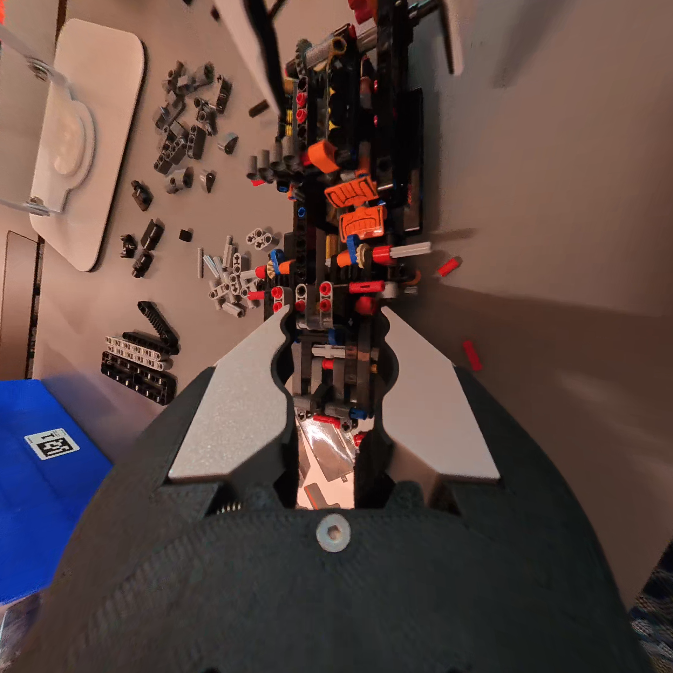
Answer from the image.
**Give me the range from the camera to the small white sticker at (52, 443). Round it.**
29 centimetres

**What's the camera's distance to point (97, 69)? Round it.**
28 centimetres

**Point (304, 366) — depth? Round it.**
17 centimetres

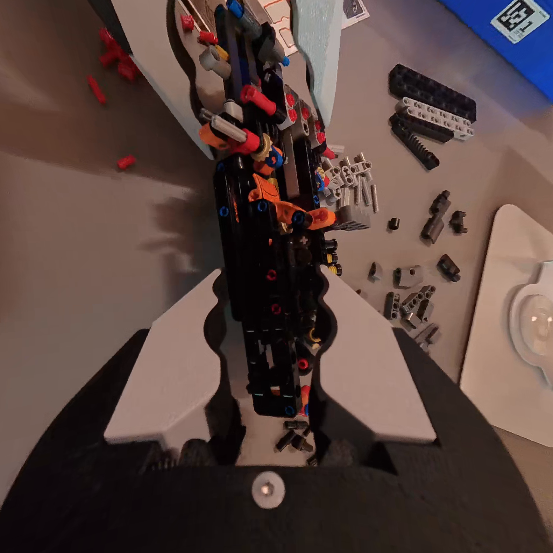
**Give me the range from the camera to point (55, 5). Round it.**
18 centimetres

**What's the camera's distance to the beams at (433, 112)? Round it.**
28 centimetres

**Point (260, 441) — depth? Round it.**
18 centimetres

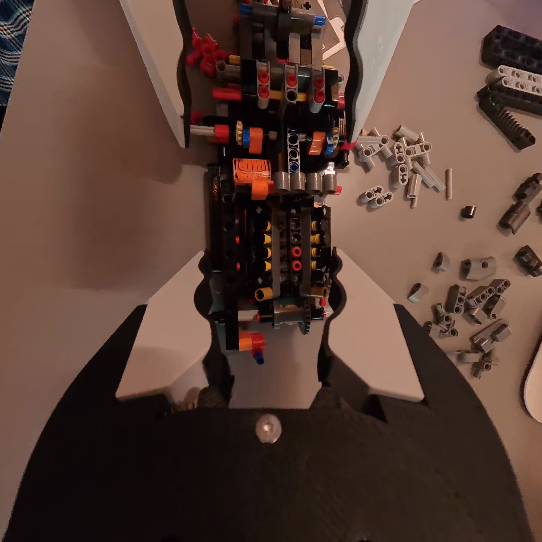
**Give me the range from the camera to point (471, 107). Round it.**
19 centimetres

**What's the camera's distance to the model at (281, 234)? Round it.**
14 centimetres

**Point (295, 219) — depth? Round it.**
14 centimetres

